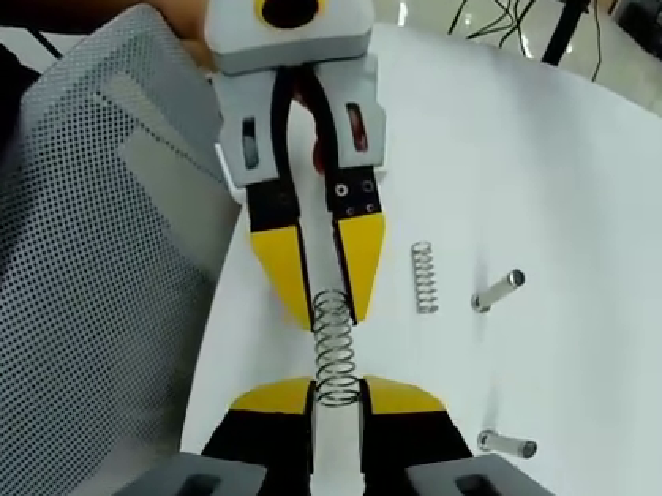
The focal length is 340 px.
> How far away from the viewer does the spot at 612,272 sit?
roughly 24 centimetres
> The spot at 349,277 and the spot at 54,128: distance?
roughly 18 centimetres
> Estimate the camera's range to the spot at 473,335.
roughly 22 centimetres
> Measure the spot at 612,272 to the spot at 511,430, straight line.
roughly 19 centimetres
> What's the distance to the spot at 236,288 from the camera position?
roughly 24 centimetres
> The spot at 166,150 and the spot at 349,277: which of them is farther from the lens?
the spot at 166,150
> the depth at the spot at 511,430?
roughly 19 centimetres
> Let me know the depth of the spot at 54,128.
roughly 13 centimetres
